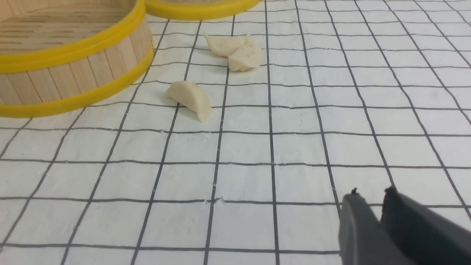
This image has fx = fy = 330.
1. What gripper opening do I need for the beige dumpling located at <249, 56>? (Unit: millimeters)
31 millimeters.
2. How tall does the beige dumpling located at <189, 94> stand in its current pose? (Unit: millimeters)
23 millimeters.
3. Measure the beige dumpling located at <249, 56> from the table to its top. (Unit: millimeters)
21 millimeters.
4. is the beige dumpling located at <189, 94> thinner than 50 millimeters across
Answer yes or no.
Yes.
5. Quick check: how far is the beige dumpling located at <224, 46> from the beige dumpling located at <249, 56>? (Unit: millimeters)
39 millimeters.
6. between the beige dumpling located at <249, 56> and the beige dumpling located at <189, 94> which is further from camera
The beige dumpling located at <249, 56>.
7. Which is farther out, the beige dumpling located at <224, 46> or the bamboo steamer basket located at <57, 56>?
The beige dumpling.
